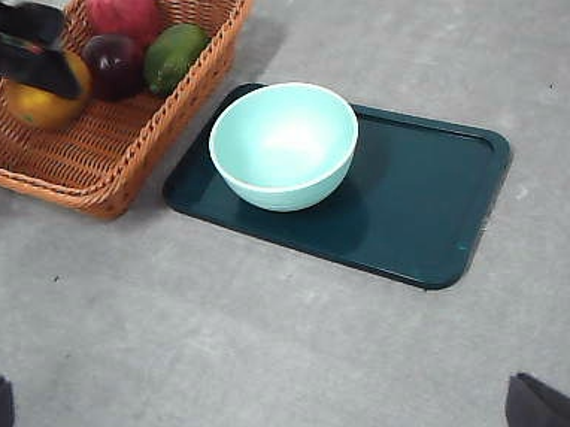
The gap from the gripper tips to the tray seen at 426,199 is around 44.5cm.
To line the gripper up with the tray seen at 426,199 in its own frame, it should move 13.4cm right and 9.7cm down.
